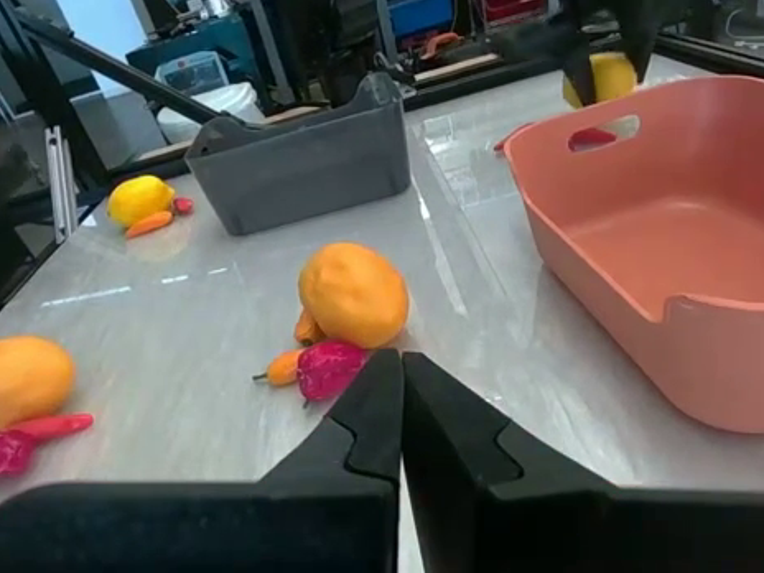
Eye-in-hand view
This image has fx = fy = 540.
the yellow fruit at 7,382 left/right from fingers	214 mm left
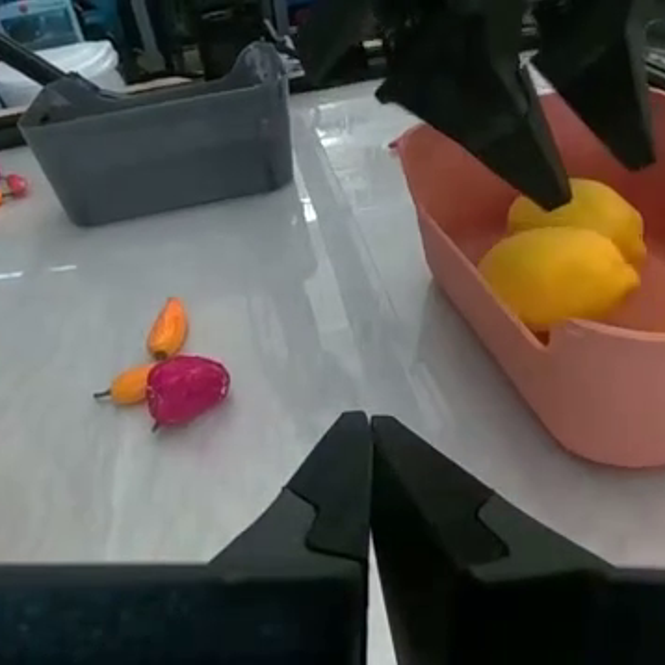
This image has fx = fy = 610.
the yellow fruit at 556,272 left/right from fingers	92 mm right
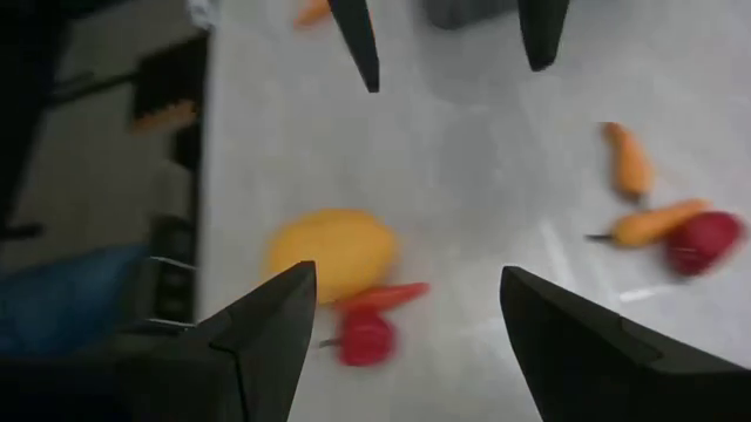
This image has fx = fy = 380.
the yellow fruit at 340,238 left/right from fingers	31 mm left
